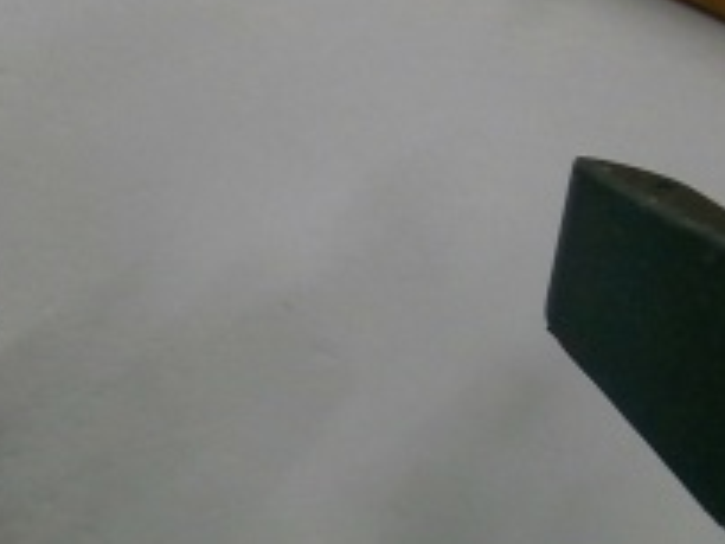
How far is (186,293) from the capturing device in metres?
0.128

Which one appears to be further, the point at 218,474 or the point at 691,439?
the point at 218,474

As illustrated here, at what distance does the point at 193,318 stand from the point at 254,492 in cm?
2.9

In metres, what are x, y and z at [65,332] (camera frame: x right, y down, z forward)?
(-0.048, 0.010, 0.119)

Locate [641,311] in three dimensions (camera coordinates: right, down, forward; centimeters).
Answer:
(3.1, 0.4, 9.6)

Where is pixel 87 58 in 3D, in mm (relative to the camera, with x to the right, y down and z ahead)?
(-53, -42, 142)

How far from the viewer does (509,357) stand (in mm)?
139

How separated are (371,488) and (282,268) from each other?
3.9 centimetres

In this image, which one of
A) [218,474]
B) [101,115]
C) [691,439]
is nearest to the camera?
[691,439]

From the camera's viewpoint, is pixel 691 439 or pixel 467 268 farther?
pixel 467 268

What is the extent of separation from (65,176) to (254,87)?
0.041 m

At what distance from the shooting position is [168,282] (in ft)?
0.418

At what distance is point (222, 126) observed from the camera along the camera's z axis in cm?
14.3

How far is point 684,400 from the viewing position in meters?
0.091

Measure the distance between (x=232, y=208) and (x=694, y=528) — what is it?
0.296ft

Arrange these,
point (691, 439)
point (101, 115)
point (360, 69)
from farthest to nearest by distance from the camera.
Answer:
point (360, 69), point (101, 115), point (691, 439)

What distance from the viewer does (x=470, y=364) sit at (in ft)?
0.447

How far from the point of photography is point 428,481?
12.6cm

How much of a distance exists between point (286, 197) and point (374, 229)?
17 mm

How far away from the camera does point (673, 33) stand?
0.185 meters

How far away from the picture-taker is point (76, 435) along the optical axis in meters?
0.113

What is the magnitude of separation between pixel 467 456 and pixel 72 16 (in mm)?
110

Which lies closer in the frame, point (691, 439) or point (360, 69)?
point (691, 439)
